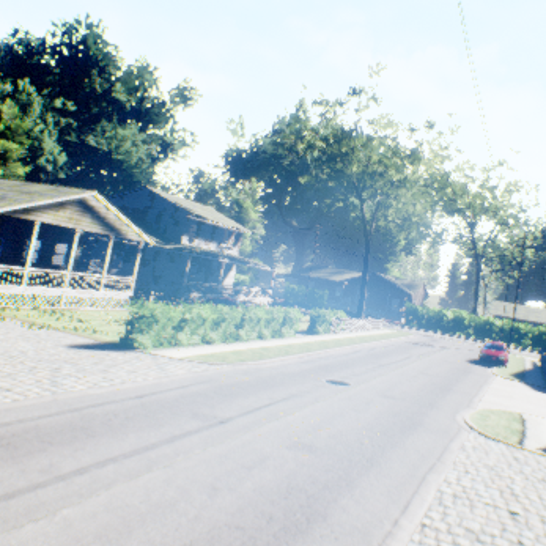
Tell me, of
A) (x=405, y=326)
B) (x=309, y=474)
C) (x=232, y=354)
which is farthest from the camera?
(x=405, y=326)

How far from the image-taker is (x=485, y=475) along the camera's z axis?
1164cm

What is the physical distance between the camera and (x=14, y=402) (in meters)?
12.9

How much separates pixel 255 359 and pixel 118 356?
5.75 m

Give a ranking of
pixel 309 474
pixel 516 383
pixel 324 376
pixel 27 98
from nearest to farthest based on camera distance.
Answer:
pixel 309 474, pixel 324 376, pixel 516 383, pixel 27 98

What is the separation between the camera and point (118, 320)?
29.3m

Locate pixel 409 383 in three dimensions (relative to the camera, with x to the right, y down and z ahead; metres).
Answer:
(6.47, 5.11, 22.96)

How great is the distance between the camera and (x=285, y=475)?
1039 centimetres

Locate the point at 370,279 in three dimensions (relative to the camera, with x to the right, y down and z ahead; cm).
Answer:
(1543, 95, 7638)

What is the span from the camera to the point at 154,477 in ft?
31.7

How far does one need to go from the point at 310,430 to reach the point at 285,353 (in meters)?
12.1

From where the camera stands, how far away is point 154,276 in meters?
47.6

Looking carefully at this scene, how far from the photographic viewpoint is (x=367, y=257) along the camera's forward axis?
49880 mm

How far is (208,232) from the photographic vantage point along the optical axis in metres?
53.3

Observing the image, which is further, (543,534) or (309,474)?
(309,474)

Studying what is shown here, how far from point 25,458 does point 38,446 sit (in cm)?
63

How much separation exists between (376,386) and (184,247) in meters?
28.4

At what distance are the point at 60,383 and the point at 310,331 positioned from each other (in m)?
26.2

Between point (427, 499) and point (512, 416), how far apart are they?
1057cm

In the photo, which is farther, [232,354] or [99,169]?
[99,169]

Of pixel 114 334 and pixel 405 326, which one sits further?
pixel 405 326

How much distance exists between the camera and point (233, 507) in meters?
8.82

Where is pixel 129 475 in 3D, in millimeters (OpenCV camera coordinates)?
(-2407, 3549, 9618)
